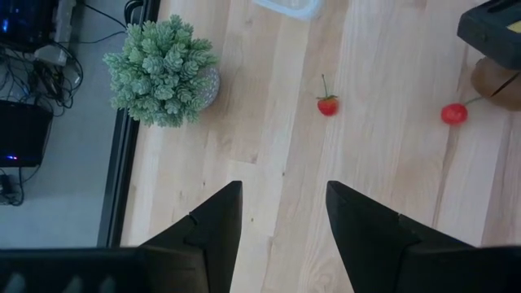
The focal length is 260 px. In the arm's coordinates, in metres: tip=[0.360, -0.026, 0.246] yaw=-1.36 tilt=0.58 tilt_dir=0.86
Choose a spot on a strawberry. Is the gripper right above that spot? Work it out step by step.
Strawberry: at (328, 102)
Going straight down, the gripper lands at: (343, 181)
Error right in the picture ≈ -0.014 m
Error up in the picture ≈ 0.104 m
Picture right, in the arm's axes = (cos(yaw), sin(yaw)) = (cos(-1.36), sin(-1.36)) = (0.209, -0.978)
Picture up, in the arm's axes = (-sin(yaw), cos(yaw)) = (0.978, 0.209)
Move = error right * picture right + error up * picture up = -0.014 * (0.209, -0.978) + 0.104 * (0.978, 0.209) = (0.099, 0.035) m
Target = tip + move = (0.360, -0.026) + (0.099, 0.035) = (0.459, 0.009) m
Length of the move = sqrt(0.099^2 + 0.035^2) = 0.105 m
Lined up (within 0.02 m)? 0.105 >= 0.02, so no
